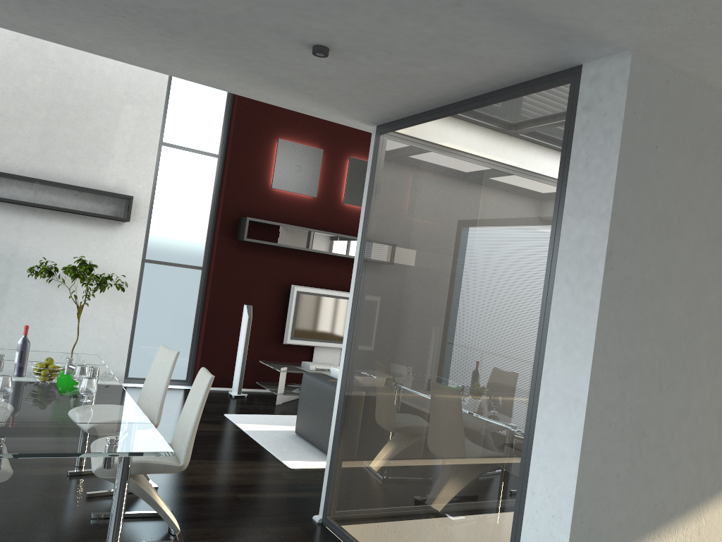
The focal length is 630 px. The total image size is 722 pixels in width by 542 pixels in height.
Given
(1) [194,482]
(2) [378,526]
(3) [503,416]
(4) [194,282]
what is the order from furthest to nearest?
(4) [194,282]
(1) [194,482]
(2) [378,526]
(3) [503,416]

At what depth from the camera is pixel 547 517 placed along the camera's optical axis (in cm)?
258

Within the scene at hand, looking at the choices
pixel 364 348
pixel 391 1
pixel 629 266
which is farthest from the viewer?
pixel 364 348

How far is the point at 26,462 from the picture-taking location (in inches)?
179

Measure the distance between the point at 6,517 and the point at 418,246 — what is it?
9.36 ft

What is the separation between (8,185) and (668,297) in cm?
654

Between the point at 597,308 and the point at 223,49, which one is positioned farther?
the point at 223,49

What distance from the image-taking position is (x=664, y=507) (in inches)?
109

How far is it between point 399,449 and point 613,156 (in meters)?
1.96

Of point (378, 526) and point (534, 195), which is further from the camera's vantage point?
point (378, 526)

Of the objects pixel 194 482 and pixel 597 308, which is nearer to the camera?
pixel 597 308

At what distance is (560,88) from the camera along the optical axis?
2840mm

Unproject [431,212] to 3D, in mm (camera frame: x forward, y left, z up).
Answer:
(3578, -406, 337)

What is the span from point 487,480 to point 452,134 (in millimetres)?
1842

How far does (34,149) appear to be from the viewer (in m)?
7.04

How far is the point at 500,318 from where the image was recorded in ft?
9.78

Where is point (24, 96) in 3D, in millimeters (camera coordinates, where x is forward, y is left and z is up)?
(6961, 3748, 1943)

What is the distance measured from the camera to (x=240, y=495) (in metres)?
4.49

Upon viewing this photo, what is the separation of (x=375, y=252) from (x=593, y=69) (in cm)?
181

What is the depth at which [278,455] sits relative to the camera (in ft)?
18.3

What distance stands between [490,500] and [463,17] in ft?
6.89

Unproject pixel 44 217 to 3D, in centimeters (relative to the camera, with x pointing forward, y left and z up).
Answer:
(711, 361, 61)

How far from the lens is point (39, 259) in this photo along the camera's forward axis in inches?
280
